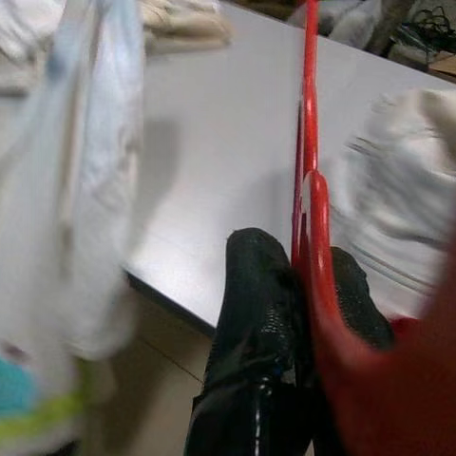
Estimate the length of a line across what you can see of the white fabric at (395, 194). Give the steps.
Real size: about 12.7 cm
Endpoints: (372, 275), (426, 91)
Apparent size = sqrt((426 - 372)^2 + (275 - 91)^2) = 192 px
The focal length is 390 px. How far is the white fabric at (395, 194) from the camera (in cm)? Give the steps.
Depth = focal length * real size / apparent size = 390 * 12.7 / 192 = 25.8 cm
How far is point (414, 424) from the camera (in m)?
0.051
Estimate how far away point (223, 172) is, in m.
0.384
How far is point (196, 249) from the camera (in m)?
0.307
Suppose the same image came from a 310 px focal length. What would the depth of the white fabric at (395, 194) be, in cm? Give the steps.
Depth = focal length * real size / apparent size = 310 * 12.7 / 192 = 20.5 cm
